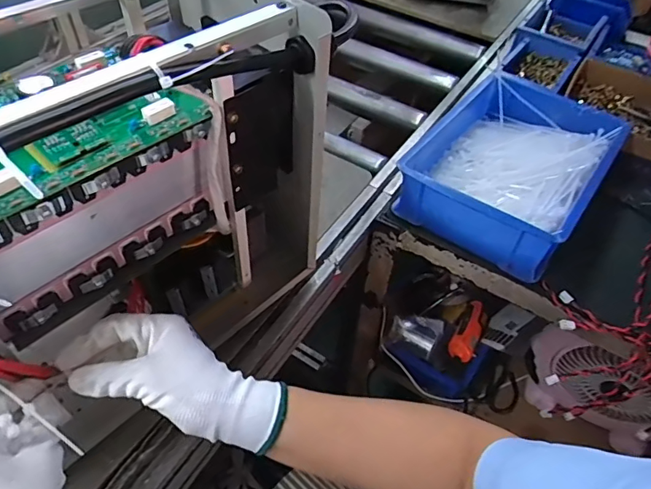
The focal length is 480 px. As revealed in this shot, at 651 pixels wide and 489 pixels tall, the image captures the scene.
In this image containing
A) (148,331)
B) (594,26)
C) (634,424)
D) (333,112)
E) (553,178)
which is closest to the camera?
(148,331)

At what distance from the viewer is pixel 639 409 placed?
0.780 meters

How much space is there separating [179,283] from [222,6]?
0.861 ft

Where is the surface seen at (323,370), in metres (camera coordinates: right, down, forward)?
(-0.005, 0.311, 1.187)

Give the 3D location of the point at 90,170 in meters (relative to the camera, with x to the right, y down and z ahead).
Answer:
(-0.152, -0.048, 0.309)

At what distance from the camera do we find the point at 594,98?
833mm

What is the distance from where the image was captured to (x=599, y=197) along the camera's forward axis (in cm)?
70.9

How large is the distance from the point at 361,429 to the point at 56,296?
0.817 feet

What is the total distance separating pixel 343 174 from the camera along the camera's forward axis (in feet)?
2.326

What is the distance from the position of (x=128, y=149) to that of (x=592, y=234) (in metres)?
0.680

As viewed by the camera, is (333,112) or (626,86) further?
(333,112)

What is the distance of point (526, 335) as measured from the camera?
2.791 ft

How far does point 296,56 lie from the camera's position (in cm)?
38.1

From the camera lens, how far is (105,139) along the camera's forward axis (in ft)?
1.061

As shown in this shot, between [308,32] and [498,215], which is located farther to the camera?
[498,215]

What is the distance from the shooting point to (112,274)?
1.241ft

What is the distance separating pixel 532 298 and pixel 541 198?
0.433ft

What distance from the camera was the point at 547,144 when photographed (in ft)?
2.245

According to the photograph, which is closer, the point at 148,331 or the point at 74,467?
the point at 148,331

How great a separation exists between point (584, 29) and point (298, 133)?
766mm

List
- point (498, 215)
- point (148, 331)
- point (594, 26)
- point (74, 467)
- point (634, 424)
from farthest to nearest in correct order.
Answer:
point (594, 26)
point (634, 424)
point (498, 215)
point (74, 467)
point (148, 331)

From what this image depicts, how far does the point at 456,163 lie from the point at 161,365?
1.582 feet

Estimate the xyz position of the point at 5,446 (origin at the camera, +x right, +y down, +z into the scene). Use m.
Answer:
(-0.190, 0.120, 0.283)
